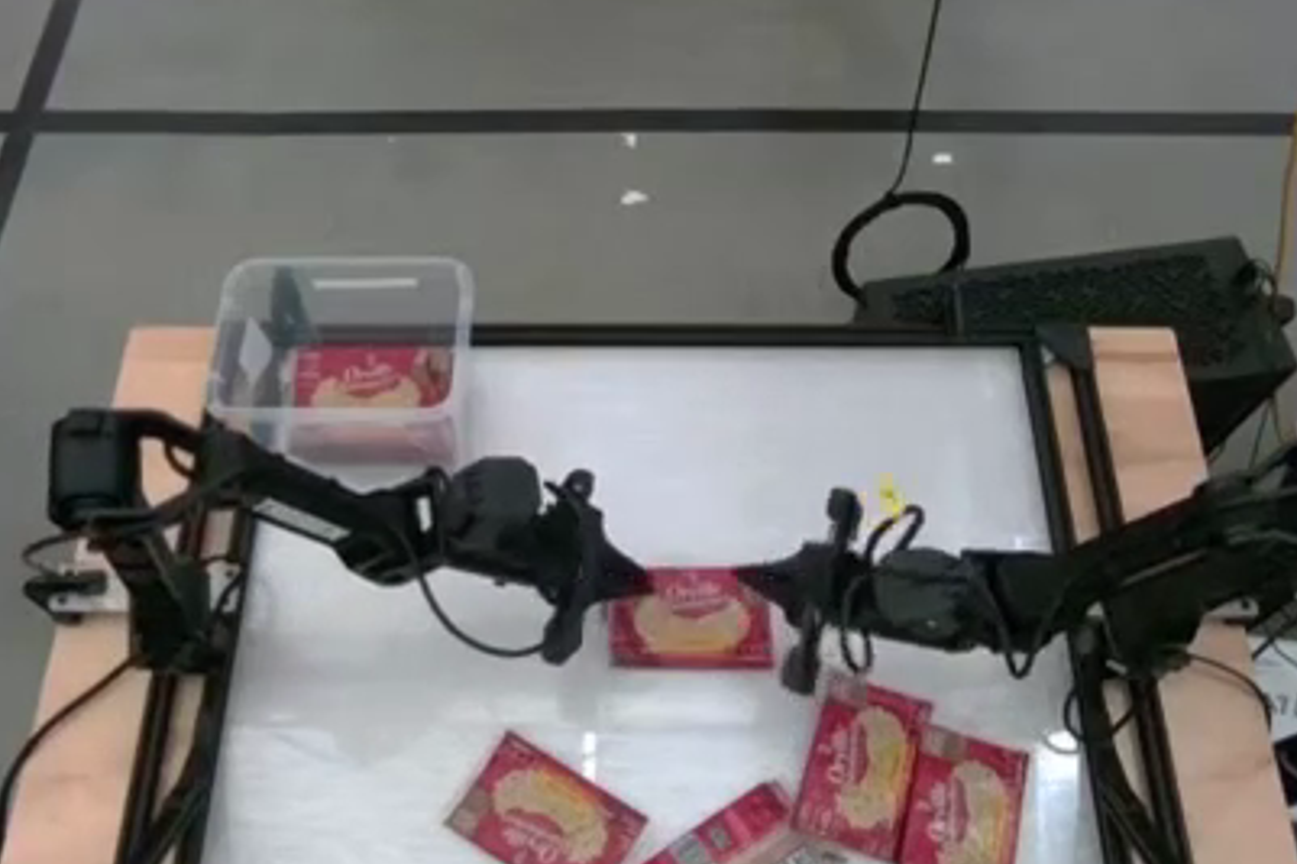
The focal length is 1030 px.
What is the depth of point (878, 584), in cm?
86.7
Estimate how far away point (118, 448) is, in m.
0.699
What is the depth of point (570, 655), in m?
0.903
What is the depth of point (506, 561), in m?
0.913
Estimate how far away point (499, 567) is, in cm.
91.6
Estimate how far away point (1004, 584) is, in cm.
83.2
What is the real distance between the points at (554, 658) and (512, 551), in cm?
10.2
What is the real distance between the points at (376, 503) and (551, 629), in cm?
18.5
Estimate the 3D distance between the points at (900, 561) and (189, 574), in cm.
61.3
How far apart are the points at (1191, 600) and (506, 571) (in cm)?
57.5
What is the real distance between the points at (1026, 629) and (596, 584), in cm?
36.3
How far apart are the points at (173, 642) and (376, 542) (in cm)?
22.9
